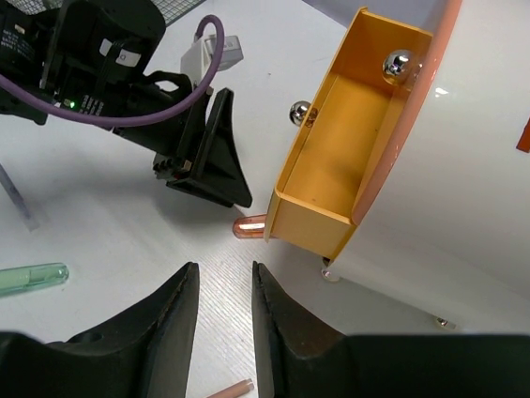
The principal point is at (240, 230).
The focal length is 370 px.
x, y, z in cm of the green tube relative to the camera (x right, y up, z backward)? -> (-24.8, -5.4, -38.5)
